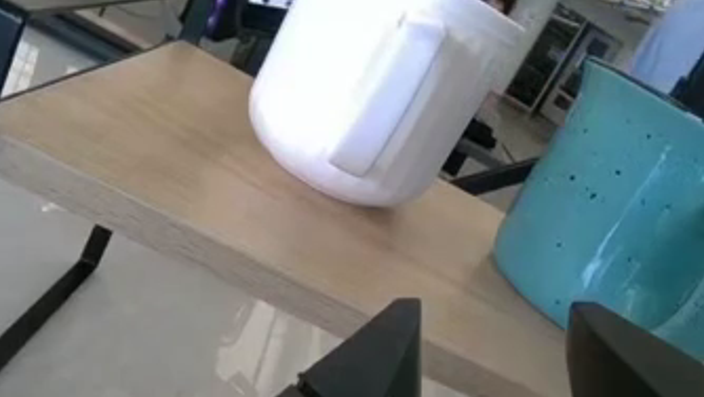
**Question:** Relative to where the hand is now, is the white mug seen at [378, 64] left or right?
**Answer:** For the white mug seen at [378, 64], it's left.

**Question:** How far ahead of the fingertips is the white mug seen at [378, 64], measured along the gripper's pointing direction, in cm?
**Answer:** I'd say 13.8 cm.

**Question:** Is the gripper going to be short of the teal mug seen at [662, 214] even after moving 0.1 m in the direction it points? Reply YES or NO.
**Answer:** YES

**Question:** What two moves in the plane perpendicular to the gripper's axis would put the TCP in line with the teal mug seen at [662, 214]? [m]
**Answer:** Go 0.072 m to the right and 0.031 m down.

